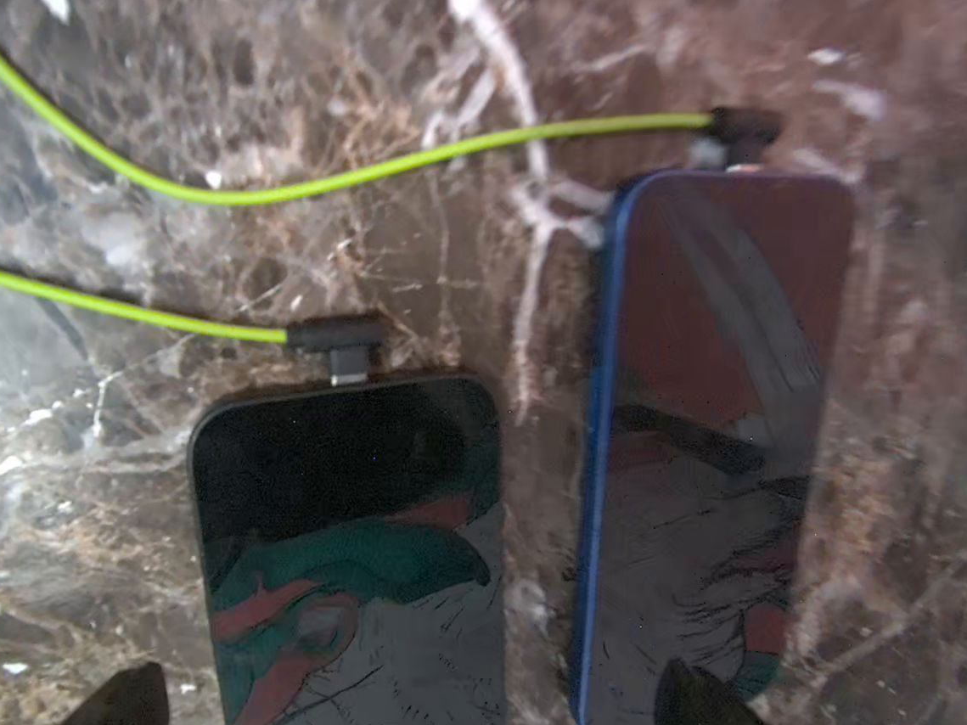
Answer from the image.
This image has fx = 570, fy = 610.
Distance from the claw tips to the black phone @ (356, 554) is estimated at 0.044 meters.
